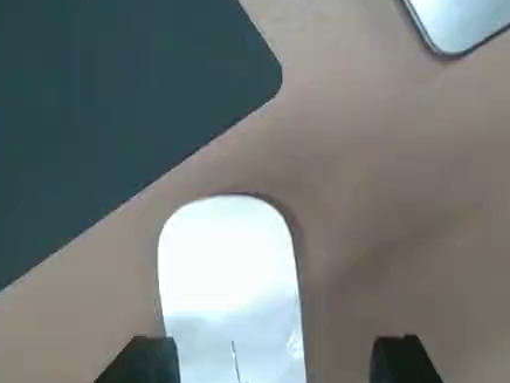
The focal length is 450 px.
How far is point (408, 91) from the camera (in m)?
0.18
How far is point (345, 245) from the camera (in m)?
0.20
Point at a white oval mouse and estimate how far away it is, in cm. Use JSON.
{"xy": [227, 261], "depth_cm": 18.9}
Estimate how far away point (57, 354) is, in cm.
22.0
